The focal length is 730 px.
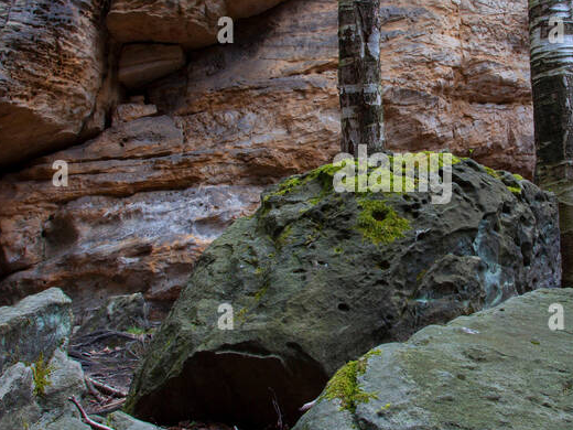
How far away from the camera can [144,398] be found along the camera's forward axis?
5.20 meters

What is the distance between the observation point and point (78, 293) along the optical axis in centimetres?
1149

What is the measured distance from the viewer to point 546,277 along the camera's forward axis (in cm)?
605

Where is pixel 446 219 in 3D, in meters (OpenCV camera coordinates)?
(1.16, 0.04, 5.15)

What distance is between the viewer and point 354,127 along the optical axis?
782 centimetres

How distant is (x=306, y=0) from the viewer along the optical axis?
12176 mm

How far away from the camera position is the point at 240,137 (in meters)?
11.7

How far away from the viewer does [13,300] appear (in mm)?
11421

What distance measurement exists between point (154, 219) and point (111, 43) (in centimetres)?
291

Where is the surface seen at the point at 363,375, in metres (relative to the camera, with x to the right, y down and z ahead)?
(0.32, 0.64, 2.93)

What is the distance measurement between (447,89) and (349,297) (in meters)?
7.89

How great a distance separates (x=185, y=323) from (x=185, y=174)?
6.61 meters

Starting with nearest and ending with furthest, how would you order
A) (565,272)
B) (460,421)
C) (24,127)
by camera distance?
1. (460,421)
2. (565,272)
3. (24,127)

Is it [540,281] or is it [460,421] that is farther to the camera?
[540,281]

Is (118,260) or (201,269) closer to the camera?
(201,269)

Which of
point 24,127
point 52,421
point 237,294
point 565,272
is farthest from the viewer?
point 24,127

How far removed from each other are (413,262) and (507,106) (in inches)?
317

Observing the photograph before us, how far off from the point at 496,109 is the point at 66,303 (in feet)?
30.0

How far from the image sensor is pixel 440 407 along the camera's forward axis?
106 inches

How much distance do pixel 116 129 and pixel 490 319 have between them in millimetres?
9230

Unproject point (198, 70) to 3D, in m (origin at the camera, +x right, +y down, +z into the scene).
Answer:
(-1.34, -2.33, 12.21)

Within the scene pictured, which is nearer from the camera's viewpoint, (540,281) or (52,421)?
(52,421)

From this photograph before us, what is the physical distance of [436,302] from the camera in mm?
4904
